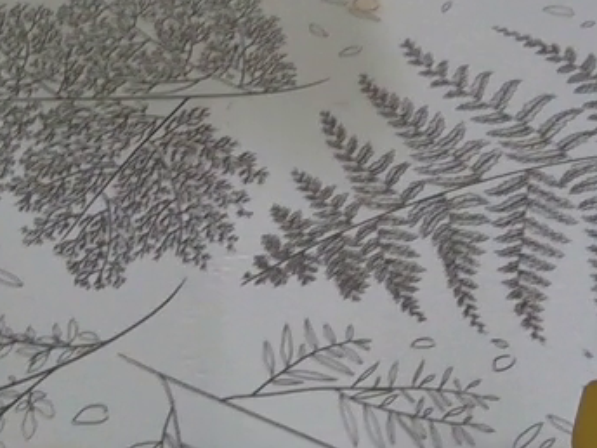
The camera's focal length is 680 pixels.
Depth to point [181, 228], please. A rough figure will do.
about 16cm
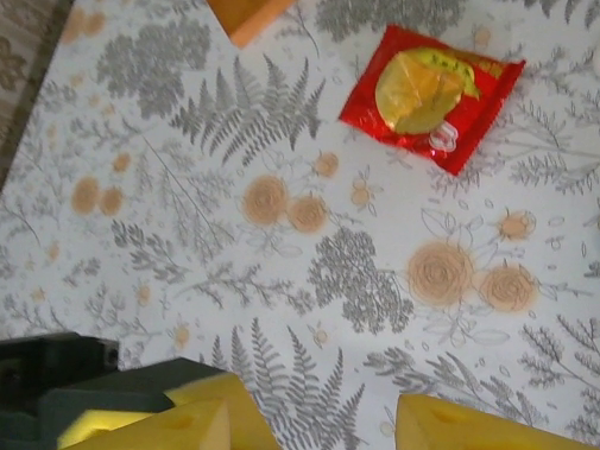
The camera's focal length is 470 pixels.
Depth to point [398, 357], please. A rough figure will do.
about 30cm
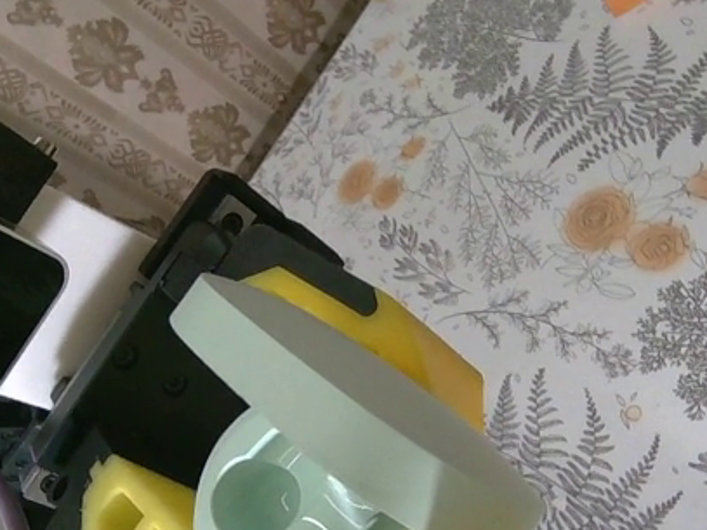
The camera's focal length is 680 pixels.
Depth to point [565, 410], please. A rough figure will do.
about 36cm
